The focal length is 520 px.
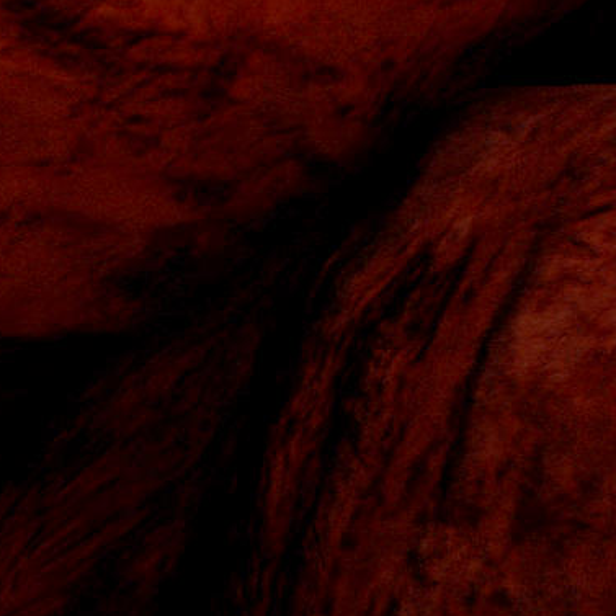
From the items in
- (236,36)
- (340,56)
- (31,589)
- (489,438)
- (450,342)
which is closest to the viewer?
(489,438)

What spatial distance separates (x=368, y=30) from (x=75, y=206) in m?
1.65

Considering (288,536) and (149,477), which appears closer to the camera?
(288,536)

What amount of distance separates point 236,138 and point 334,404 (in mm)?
1468

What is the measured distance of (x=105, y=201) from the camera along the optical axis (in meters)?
2.71

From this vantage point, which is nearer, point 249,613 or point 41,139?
point 249,613

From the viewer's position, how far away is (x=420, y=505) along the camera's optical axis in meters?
1.67

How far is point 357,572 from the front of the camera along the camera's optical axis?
1659 millimetres

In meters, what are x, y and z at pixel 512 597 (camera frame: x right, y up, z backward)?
(0.57, -0.80, -1.38)

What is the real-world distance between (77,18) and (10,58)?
292 mm

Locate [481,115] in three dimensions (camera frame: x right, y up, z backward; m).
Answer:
(1.05, 1.16, -3.10)

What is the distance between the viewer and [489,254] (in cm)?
222

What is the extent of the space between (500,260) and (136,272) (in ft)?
6.59

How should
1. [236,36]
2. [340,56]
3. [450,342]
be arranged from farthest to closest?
[340,56] > [236,36] > [450,342]

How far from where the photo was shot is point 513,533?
1.47m

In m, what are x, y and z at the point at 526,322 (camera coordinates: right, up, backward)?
(0.80, -0.06, -1.84)

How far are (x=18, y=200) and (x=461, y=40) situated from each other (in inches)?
95.4

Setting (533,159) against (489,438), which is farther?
(533,159)

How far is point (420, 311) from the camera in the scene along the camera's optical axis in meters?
2.13

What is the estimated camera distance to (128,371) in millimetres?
3293

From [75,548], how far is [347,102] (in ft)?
8.83

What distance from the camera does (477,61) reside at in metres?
3.22

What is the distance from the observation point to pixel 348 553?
67.4 inches
